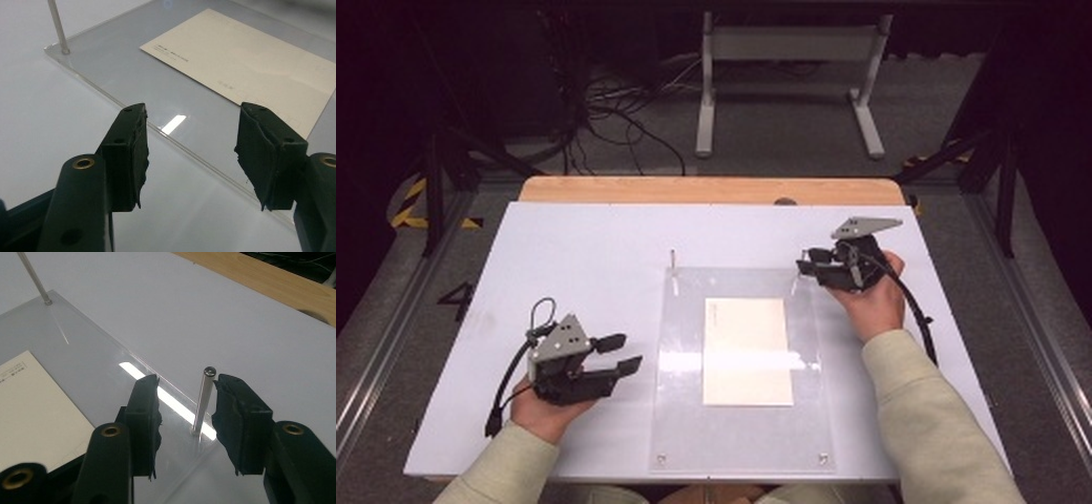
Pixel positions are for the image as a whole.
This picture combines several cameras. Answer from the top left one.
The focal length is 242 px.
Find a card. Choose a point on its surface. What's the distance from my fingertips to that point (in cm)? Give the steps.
Where the fingertips would meet: pixel (188, 122), depth ≈ 10.8 cm
Card: pixel (247, 55), depth ≈ 26.8 cm
Forward = object depth - fingertip depth = 26.8 - 10.8 = 16.0 cm
Right of the fingertips ≈ 7.4 cm
Down from the fingertips ≈ -8.3 cm
Distance = √(forward² + right² + down²) = √(16.0² + 7.4² + (-8.3)²) = 19.5 cm
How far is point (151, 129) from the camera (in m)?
0.192
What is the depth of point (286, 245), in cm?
14.3
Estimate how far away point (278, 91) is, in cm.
23.2
